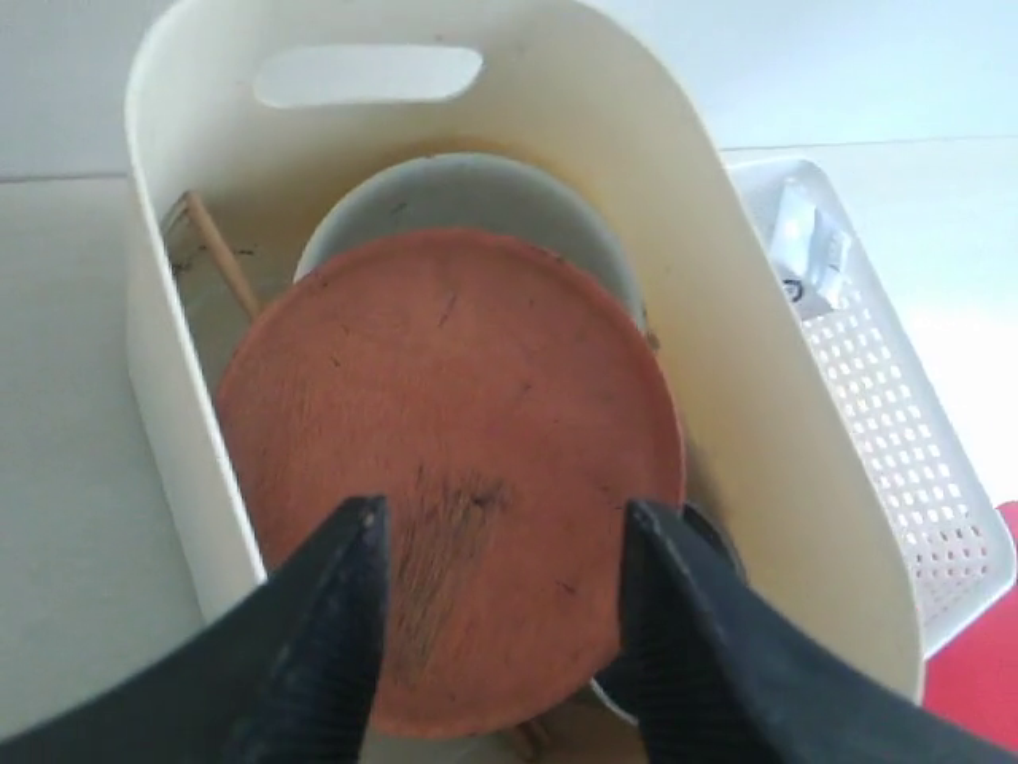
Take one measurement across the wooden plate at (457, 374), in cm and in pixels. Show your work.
Physical size: about 14.3 cm
Edge pixels: (331, 261), (599, 668)
Size in pixels = sqrt((599 - 331)^2 + (668 - 261)^2) = 487 px
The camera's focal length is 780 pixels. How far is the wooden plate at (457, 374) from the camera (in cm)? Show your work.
Depth = focal length * physical size / size in pixels = 780 * 14.3 / 487 = 22.9 cm
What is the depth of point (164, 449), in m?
0.240
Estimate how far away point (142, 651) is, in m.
0.257
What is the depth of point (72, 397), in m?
0.273
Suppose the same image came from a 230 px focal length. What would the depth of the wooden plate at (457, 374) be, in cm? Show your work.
Depth = focal length * physical size / size in pixels = 230 * 14.3 / 487 = 6.8 cm
